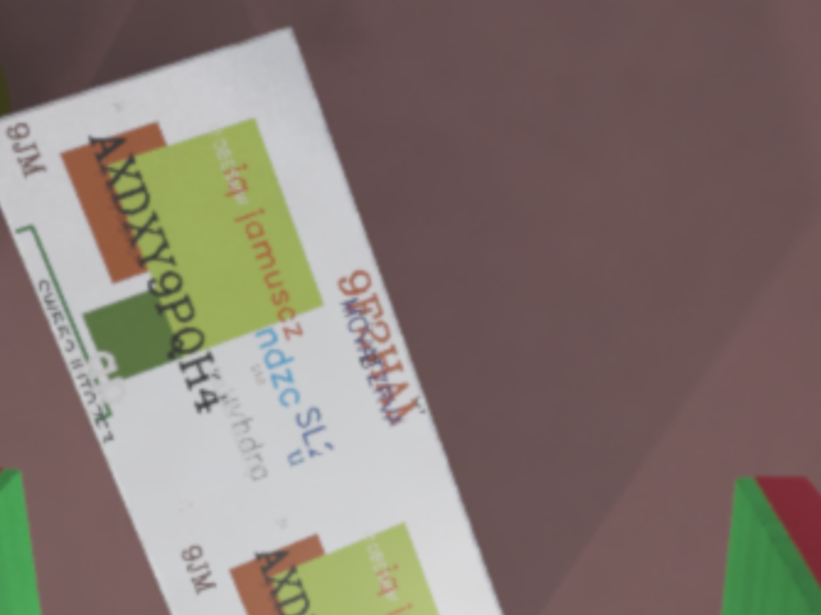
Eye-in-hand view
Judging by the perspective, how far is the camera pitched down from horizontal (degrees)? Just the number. 79
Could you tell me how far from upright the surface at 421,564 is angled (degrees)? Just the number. 90
